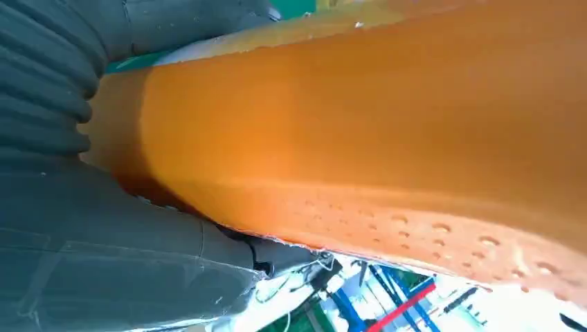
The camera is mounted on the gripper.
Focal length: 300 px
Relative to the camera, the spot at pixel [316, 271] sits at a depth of 100.1 centimetres.
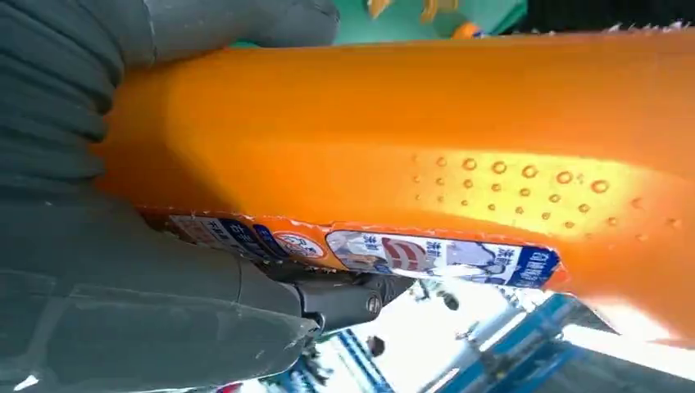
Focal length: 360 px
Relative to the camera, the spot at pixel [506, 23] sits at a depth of 82.8 centimetres.
